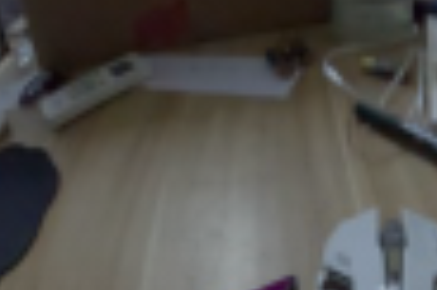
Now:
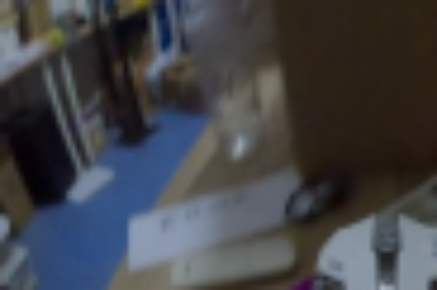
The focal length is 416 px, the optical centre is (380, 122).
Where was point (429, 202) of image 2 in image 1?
[104, 76]
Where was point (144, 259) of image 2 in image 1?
out of view
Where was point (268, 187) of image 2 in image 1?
[22, 82]
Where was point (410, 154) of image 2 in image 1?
[115, 40]
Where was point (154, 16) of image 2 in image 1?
out of view
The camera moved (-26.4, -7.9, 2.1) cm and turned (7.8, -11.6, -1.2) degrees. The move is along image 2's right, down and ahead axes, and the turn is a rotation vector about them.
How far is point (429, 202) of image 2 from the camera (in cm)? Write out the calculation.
Same point in image 1: (104, 76)
Lens distortion: too large to triangulate
Depth ≈ 40.8 cm
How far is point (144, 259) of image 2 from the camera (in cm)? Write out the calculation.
Same point in image 1: out of view, so can't triangulate
Depth ≈ 36.3 cm
